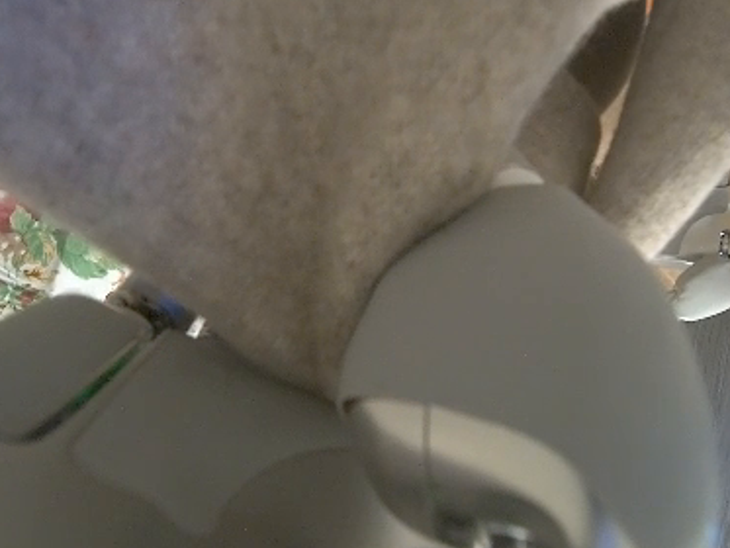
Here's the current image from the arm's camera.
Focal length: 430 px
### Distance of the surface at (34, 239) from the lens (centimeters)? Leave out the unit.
55.8

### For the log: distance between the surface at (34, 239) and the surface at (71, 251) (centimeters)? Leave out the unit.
4.6

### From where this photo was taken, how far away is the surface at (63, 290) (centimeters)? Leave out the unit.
55.9

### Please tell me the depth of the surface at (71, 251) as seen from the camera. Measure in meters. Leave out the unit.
0.563

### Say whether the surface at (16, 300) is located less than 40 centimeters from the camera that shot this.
no

